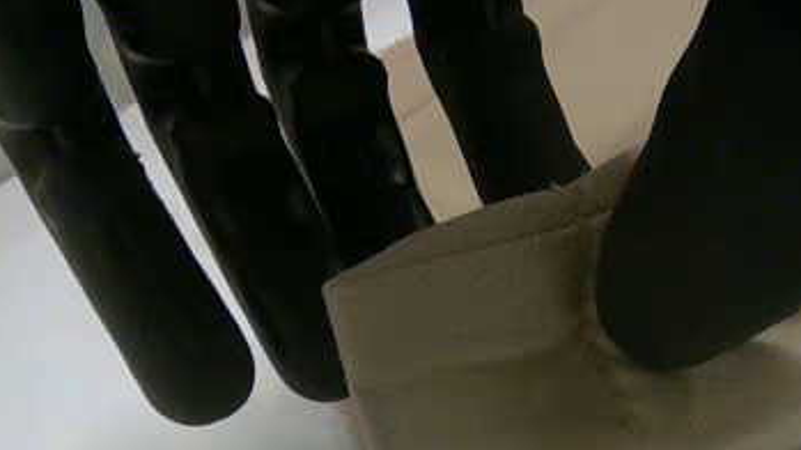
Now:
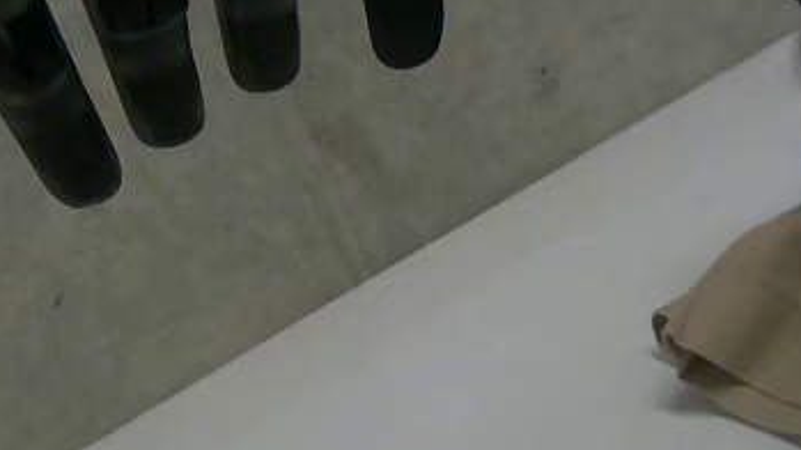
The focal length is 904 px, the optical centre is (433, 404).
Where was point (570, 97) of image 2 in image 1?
out of view
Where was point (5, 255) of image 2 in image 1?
out of view
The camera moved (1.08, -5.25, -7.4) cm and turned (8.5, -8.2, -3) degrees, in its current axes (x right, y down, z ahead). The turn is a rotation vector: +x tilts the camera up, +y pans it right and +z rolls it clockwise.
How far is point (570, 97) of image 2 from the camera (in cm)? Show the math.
Same point in image 1: out of view, so can't triangulate
Depth by eye ~ 75.7 cm
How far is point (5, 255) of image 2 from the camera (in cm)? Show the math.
Same point in image 1: out of view, so can't triangulate
Depth by eye ~ 60.8 cm
